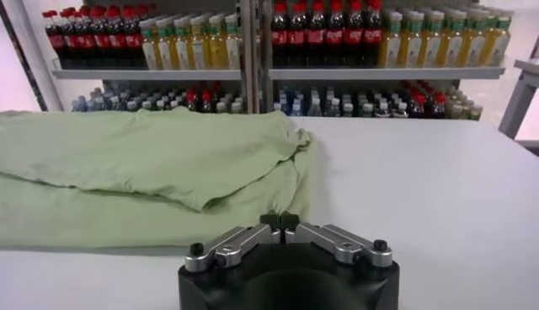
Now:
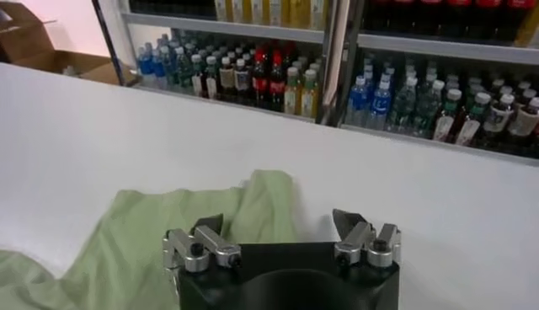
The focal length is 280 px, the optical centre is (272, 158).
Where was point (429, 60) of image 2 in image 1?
[328, 85]
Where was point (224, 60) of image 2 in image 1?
[159, 103]
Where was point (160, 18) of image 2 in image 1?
[92, 72]
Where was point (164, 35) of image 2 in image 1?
[97, 89]
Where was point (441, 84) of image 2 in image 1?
[338, 101]
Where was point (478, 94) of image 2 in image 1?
[364, 105]
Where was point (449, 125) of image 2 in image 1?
hidden
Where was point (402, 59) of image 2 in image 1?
[308, 87]
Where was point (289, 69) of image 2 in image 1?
[217, 104]
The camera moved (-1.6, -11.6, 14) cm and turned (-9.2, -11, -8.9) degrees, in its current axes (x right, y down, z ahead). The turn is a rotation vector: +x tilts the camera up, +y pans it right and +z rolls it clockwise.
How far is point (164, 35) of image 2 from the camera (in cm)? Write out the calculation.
Match in image 1: (97, 89)
Lens distortion: small
With the camera's turn undone = (97, 89) rotated by (9.2, 11, 8.9) degrees = (172, 26)
Parallax in y = 26 - 35 = -9 px, too small to triangulate
Estimated depth ≈ 138.4 cm
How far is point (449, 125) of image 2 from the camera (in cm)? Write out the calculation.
Match in image 1: hidden, so can't triangulate
Estimated depth ≈ 93.1 cm
